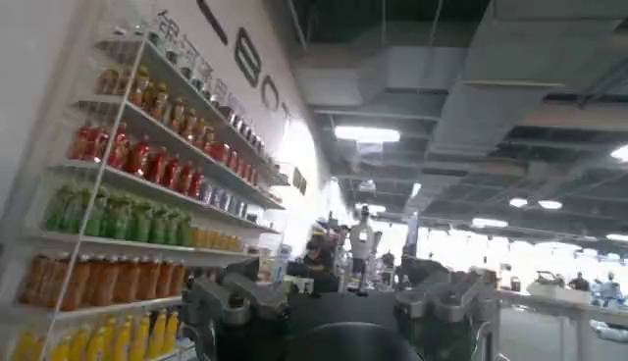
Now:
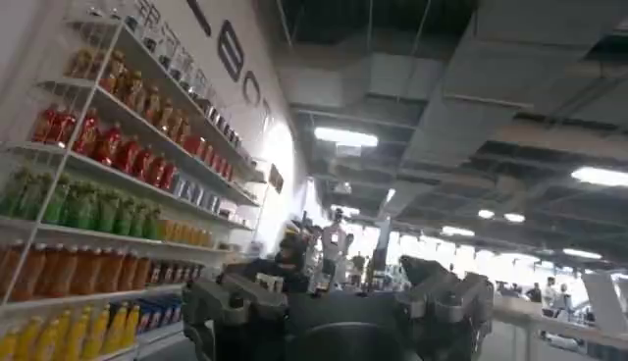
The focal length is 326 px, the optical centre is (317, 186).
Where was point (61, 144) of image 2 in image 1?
[97, 160]
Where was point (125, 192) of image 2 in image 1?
[157, 202]
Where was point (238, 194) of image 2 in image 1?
[264, 198]
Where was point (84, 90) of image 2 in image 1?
[115, 106]
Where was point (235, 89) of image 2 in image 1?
[255, 95]
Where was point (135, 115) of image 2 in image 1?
[162, 126]
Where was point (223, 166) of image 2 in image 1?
[247, 171]
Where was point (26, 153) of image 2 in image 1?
[65, 170]
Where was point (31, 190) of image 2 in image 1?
[73, 205]
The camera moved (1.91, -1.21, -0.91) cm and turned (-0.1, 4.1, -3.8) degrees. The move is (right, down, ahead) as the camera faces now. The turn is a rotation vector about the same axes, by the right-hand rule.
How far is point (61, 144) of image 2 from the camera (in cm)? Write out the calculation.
Match in image 1: (97, 160)
Lens distortion: small
Corrected for the turn = (97, 160) rotated by (0.1, -4.1, 3.8) degrees = (64, 142)
Disparity in x = 64 - 61 = 3 px, too small to triangulate
Depth by eye ~ 134.8 cm
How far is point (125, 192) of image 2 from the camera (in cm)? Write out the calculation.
Match in image 1: (157, 202)
Lens distortion: small
Corrected for the turn = (157, 202) rotated by (0.1, -4.1, 3.8) degrees = (126, 190)
Disparity in y = 190 - 192 = -2 px, too small to triangulate
Depth by eye ~ 201.1 cm
